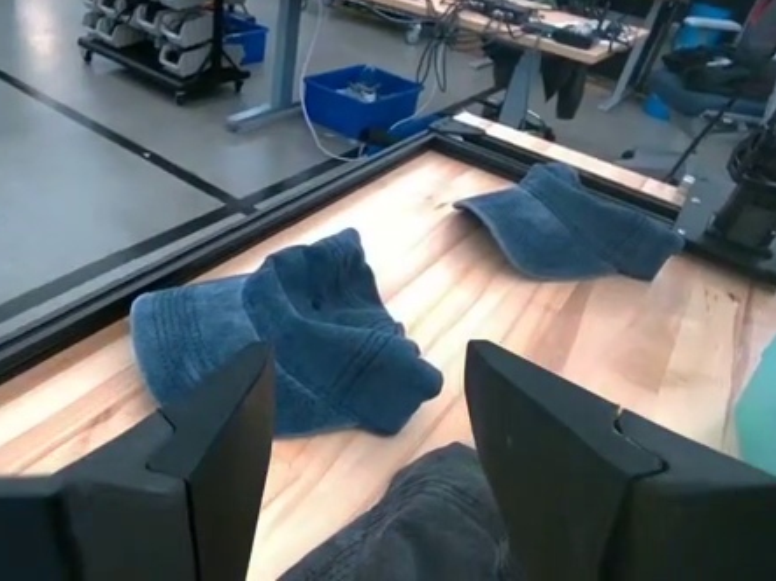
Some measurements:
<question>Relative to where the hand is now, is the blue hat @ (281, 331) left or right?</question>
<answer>left</answer>
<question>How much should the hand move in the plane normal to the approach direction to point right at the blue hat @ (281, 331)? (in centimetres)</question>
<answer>left 3.7, down 10.5</answer>
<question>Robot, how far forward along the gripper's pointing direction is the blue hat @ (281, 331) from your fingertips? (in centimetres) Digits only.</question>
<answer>23.3</answer>
